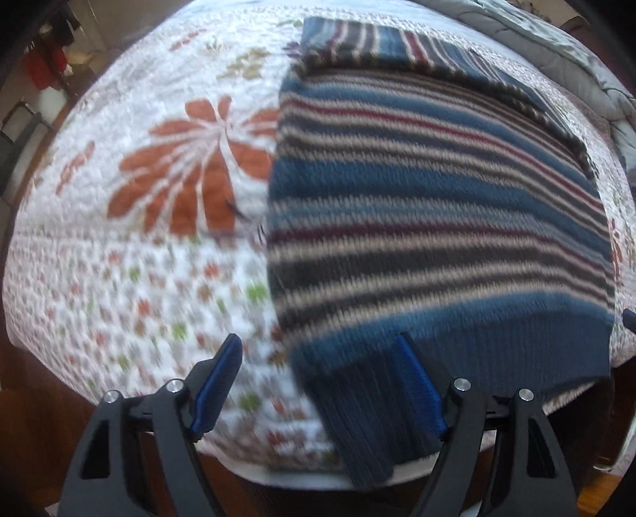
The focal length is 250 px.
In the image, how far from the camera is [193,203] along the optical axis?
16.6 centimetres

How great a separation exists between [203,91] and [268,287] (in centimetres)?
23.5

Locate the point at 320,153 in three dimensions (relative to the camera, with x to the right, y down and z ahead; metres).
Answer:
(0.002, -0.085, 0.164)

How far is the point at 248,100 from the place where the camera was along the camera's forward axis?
189 millimetres

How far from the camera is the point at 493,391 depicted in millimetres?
133

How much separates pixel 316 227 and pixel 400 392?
0.383 feet

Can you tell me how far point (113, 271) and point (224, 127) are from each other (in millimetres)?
158

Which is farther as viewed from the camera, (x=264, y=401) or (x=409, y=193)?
(x=409, y=193)

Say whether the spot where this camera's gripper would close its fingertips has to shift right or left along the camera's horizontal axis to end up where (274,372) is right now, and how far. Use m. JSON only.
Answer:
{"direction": "left", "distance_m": 0.026}

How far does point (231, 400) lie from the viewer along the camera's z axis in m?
0.132

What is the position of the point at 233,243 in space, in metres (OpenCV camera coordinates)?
(-0.059, -0.019, 0.164)

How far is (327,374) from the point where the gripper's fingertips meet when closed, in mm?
27

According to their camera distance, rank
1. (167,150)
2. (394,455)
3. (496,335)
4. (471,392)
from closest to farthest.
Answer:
(471,392) < (394,455) < (496,335) < (167,150)

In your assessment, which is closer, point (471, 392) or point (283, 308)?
point (471, 392)

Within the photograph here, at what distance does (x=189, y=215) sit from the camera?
165 mm

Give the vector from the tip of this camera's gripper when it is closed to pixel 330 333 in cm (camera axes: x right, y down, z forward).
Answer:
(0.8, 0.2, 1.0)

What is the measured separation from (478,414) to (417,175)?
0.170 m

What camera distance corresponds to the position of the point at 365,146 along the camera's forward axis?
0.172m

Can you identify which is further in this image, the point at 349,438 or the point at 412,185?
the point at 412,185

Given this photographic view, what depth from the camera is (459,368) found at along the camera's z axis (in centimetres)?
13.8

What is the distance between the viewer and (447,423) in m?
0.057

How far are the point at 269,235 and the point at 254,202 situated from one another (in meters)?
0.036

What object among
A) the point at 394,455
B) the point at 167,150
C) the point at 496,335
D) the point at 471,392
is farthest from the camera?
the point at 167,150

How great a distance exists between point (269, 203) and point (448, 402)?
0.144m

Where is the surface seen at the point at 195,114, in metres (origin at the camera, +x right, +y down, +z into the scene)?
(-0.121, -0.154, 0.184)

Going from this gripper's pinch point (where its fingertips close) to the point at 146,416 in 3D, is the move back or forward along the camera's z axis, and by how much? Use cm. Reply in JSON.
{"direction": "back", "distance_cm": 7.5}

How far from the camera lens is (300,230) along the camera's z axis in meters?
0.151
